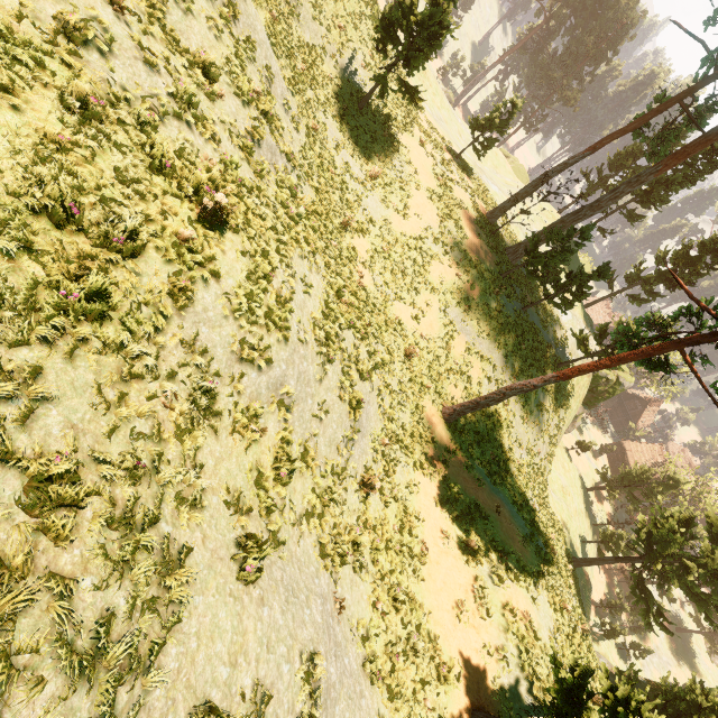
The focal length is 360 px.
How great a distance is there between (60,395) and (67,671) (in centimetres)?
251

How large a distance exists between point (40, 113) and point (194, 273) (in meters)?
2.81

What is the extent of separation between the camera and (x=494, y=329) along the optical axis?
2403 centimetres

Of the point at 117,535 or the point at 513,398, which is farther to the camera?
the point at 513,398

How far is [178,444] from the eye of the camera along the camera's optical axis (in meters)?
5.33

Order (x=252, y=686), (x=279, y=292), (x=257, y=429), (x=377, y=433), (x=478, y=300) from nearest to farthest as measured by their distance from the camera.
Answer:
1. (x=252, y=686)
2. (x=257, y=429)
3. (x=279, y=292)
4. (x=377, y=433)
5. (x=478, y=300)

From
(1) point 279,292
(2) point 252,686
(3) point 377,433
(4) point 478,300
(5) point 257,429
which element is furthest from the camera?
(4) point 478,300

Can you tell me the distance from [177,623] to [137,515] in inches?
48.7

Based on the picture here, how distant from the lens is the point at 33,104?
501cm

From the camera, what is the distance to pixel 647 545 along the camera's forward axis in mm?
25906

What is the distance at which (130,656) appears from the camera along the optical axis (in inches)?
131

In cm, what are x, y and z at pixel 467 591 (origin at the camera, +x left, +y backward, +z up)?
(-388, -1288, -835)

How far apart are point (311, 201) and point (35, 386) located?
1349cm

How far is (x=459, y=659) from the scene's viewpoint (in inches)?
433

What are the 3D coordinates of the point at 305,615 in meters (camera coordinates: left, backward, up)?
(0.97, -6.55, -4.68)

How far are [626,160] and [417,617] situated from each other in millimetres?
51943

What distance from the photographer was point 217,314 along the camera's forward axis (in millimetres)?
6734

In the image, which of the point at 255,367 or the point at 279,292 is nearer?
the point at 255,367

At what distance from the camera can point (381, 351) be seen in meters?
15.3

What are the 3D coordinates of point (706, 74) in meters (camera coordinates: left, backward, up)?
(-20.54, -21.23, 16.82)

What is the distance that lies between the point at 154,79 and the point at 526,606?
19.2 metres

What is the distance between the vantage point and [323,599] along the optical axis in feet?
25.4

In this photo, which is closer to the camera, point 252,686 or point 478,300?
point 252,686
